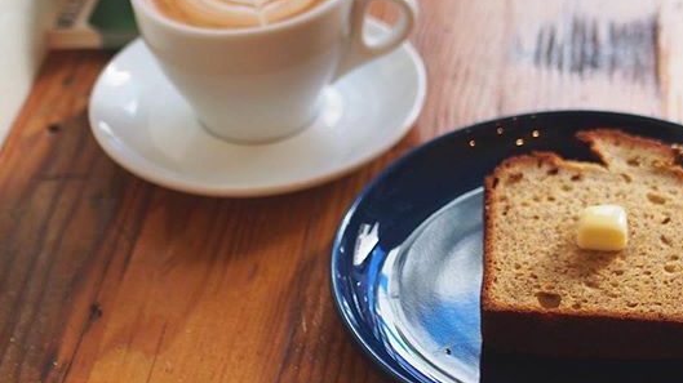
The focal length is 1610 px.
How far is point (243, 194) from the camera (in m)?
0.666
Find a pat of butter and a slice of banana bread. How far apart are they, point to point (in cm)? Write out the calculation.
Pat of butter: at (603, 228), depth ≈ 59.9 cm
Slice of banana bread: at (606, 284), depth ≈ 58.6 cm
Gap across the image ≈ 2.0 cm
Depth gap = 59.9 − 58.6 = 1.3 cm
Distance = √(gap across the image² + depth gap²) = √(2.0² + 1.3²) = 2.4 cm
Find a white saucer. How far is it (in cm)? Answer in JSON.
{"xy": [257, 168], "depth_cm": 70.1}
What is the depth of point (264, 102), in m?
0.698
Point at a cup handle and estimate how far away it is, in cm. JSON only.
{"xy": [359, 19], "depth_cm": 71.0}
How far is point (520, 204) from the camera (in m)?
0.633
